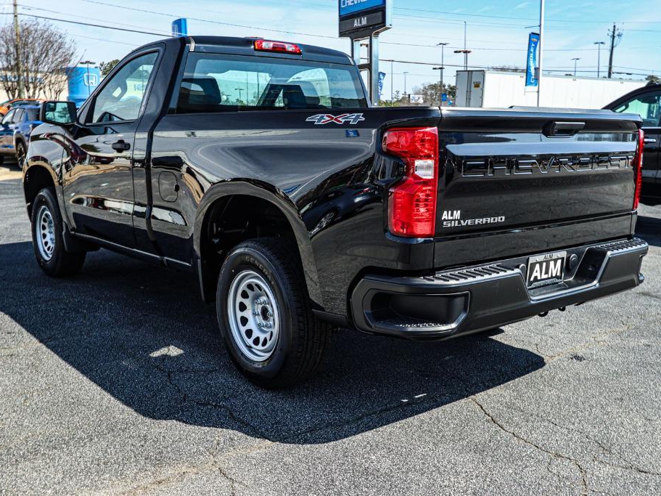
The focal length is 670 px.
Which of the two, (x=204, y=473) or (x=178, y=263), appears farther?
(x=178, y=263)

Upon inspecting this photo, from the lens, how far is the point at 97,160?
4980 mm

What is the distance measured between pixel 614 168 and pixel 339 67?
7.86ft

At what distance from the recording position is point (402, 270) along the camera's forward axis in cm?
288

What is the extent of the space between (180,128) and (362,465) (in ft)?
7.69

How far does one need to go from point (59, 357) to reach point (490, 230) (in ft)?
8.83

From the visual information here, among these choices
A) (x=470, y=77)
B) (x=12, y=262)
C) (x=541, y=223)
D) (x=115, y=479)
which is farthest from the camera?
(x=470, y=77)

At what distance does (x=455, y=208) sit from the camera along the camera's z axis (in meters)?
2.92

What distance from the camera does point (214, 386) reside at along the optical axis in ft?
12.1

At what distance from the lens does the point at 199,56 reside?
4476mm

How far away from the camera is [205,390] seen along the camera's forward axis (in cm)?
362

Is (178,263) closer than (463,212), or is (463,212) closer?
(463,212)

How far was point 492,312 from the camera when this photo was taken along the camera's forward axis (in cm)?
300

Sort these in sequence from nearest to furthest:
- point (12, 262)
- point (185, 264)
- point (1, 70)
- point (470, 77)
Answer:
point (185, 264)
point (12, 262)
point (470, 77)
point (1, 70)

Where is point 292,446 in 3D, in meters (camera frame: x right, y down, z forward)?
(-0.17, 0.90, 3.03)

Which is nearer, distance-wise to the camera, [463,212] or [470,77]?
[463,212]

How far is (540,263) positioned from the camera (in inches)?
130

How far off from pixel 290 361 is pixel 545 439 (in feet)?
4.19

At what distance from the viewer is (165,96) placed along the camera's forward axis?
441 cm

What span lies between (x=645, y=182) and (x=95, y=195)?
6.83m

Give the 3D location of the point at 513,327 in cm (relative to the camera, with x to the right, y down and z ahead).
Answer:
(132, 58, 482)

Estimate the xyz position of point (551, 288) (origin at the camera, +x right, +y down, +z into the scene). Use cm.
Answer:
(111, 20, 334)

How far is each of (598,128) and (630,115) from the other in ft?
1.05
